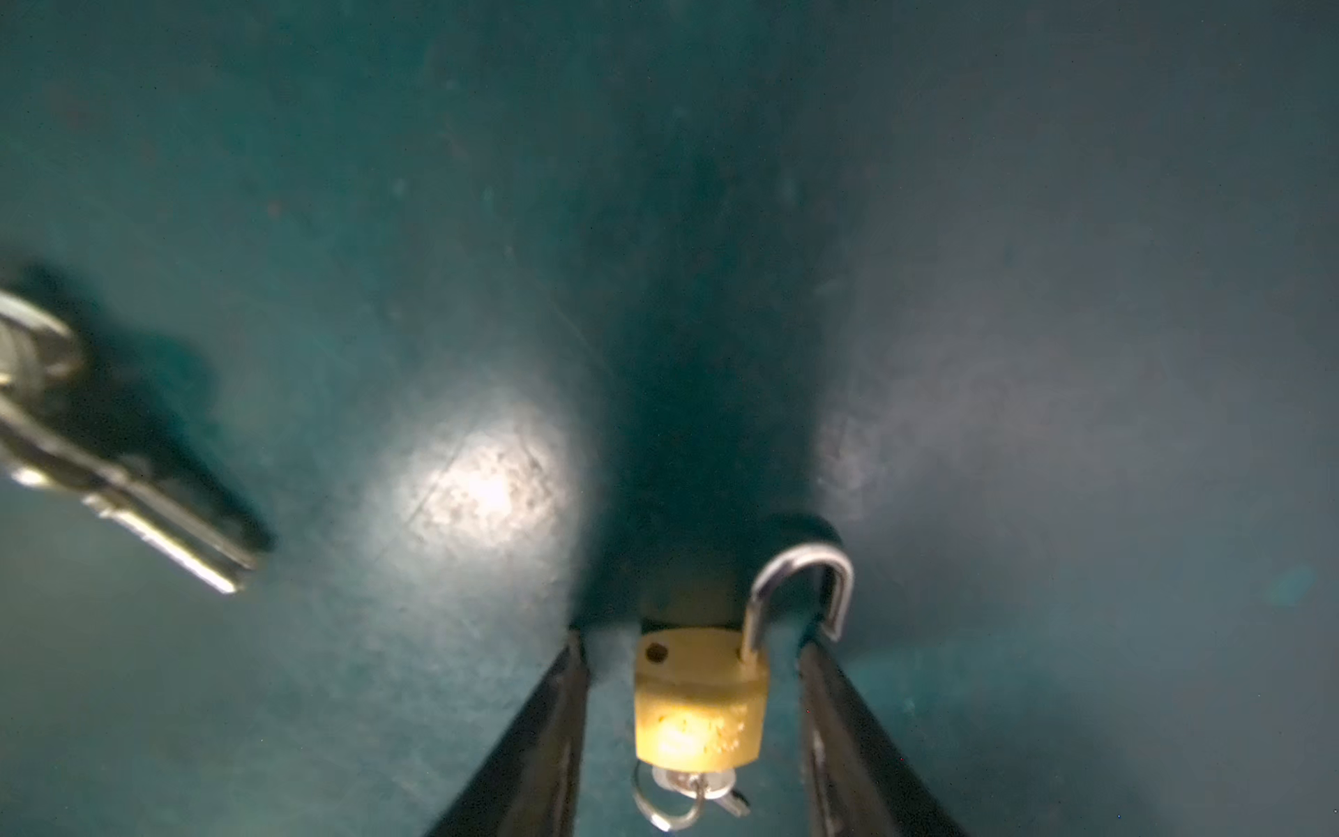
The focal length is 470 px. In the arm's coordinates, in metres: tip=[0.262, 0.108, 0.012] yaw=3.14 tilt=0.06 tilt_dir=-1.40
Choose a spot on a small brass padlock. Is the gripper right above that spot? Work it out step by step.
Small brass padlock: at (699, 713)
Going straight down, the gripper lands at: (689, 672)
Gap right in the picture ≈ 0.002 m
Gap up in the picture ≈ 0.003 m
Picture right, in the arm's axes = (cos(yaw), sin(yaw)) = (cos(3.14), sin(3.14)) = (-1.000, 0.002)
Picture up, in the arm's axes = (-sin(yaw), cos(yaw)) = (-0.002, -1.000)
Move = gap right × picture right + gap up × picture up = 0.002 × (-1.000, 0.002) + 0.003 × (-0.002, -1.000) = (-0.002, -0.003) m
New position = tip + move = (0.262, 0.108) + (-0.002, -0.003) = (0.260, 0.105) m
Length of the move = √((-0.002)² + (-0.003)²) = 0.004 m
Lined up (within 0.02 m)? 0.004 < 0.02, so yes
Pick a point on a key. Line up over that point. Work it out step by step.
Key: at (689, 787)
Going straight down, the gripper lands at: (689, 672)
Gap right in the picture ≈ -0.001 m
Gap up in the picture ≈ -0.028 m
Picture right, in the arm's axes = (cos(yaw), sin(yaw)) = (cos(3.14), sin(3.14)) = (-1.000, 0.002)
Picture up, in the arm's axes = (-sin(yaw), cos(yaw)) = (-0.002, -1.000)
Move = gap right × picture right + gap up × picture up = -0.001 × (-1.000, 0.002) + (-0.028) × (-0.002, -1.000) = (0.001, 0.028) m
New position = tip + move = (0.262, 0.108) + (0.001, 0.028) = (0.263, 0.136) m
Length of the move = √(0.001² + 0.028²) = 0.028 m
Lined up to begin with (within 0.02 m)? 0.028 ≥ 0.02, so no
